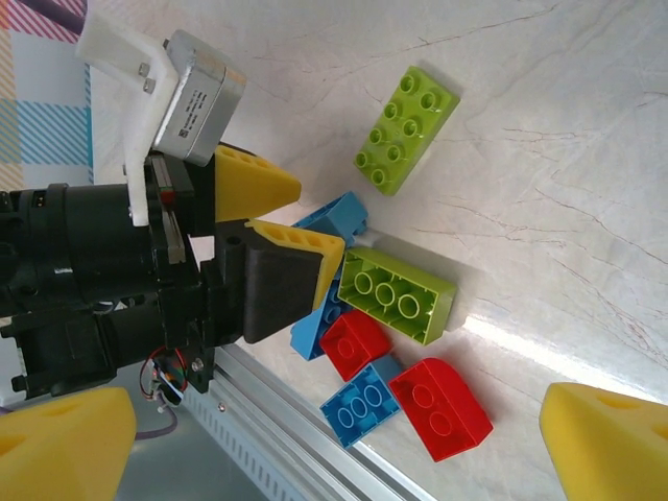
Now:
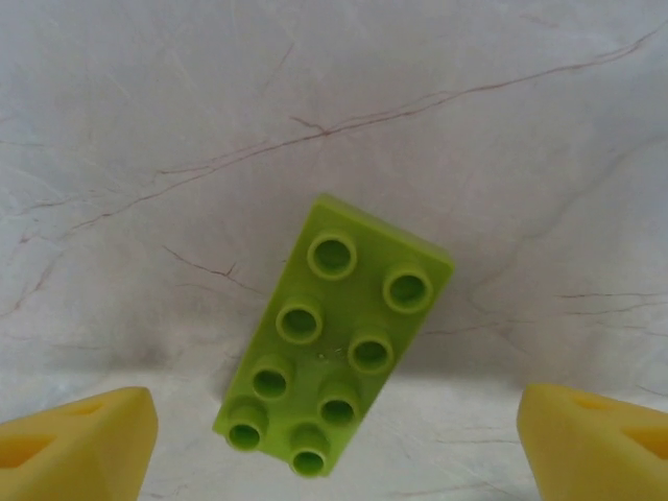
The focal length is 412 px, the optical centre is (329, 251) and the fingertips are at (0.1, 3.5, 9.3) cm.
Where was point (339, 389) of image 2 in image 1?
[396, 142]
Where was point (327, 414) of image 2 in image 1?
[389, 154]
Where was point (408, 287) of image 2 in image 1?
[428, 100]
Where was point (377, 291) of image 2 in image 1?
[418, 101]
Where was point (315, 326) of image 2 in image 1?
[394, 112]
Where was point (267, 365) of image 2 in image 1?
[375, 125]
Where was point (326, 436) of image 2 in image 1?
[386, 165]
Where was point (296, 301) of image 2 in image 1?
[390, 100]
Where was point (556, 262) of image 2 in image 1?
[504, 111]
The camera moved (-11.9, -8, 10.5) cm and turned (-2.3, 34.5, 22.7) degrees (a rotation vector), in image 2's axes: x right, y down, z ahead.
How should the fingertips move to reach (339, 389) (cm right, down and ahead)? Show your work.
Same point in image 1: (396, 142)
Lens distortion: small
With the camera's turn undone = (396, 142) rotated by (2.3, -34.5, -22.7) degrees = (79, 144)
Disparity in x = 79 - 339 = -260 px
Pixels from centre = 79 - 329 = -250 px
Depth = (focal length * move right - pixels from centre * move ahead) / disparity = (412 * (-11.9) - (-250) * 10.5) / (-260) = (-4902.8 - (-2625)) / (-260) = -2277.8 / (-260) = 8.8 cm
Right of the camera = (x - centre x) * depth / focal length = (339 - 329) * 8.8 / 412 = 0.2 cm
Down from the camera = (y - centre y) * depth / focal length = (389 - 251) * 8.8 / 412 = 2.9 cm
From the fingertips = (right, down, depth) - fingertips = (0.2, 2.9, 8.8) - (0.1, 3.5, 9.3) = (0.1, -0.6, -0.5) cm
Would the fingertips close on that exact spot? yes
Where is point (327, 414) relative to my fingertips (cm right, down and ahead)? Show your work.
Same point in image 1: (389, 154)
Lens distortion: small
With the camera's turn undone = (389, 154) rotated by (2.3, -34.5, -22.7) degrees = (77, 159)
Disparity in y = 159 - 414 = -255 px
Pixels from centre = 159 - 251 = -92 px
Depth = (focal length * move down - pixels from centre * move ahead) / disparity = (412 * (-8) - (-92) * 10.5) / (-255) = (-3296 - (-966)) / (-255) = -2330 / (-255) = 9.1 cm
Right of the camera = (x - centre x) * depth / focal length = (327 - 329) * 9.1 / 412 = 0.0 cm
Down from the camera = (y - centre y) * depth / focal length = (414 - 251) * 9.1 / 412 = 3.6 cm
From the fingertips = (right, down, depth) - fingertips = (0.0, 3.6, 9.1) - (0.1, 3.5, 9.3) = (-0.1, 0.1, -0.2) cm
Would the fingertips close on that exact spot? yes
